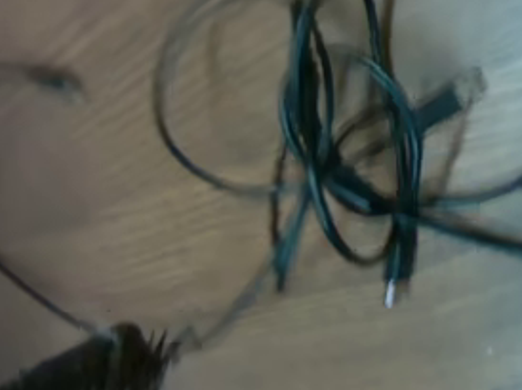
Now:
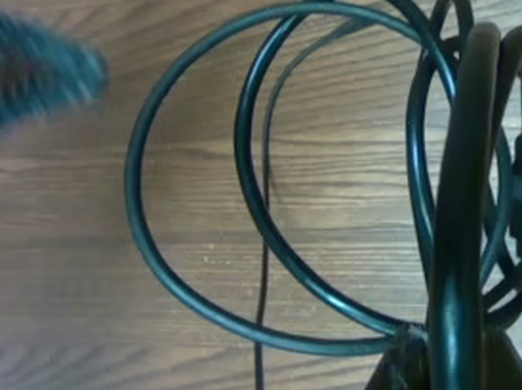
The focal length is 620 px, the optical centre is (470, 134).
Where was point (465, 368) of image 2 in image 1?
on the gripper
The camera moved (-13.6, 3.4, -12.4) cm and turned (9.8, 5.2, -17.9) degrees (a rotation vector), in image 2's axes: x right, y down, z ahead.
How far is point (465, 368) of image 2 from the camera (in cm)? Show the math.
Same point in image 1: it moves with the camera, so can't triangulate
Depth by eye ≈ 7.2 cm
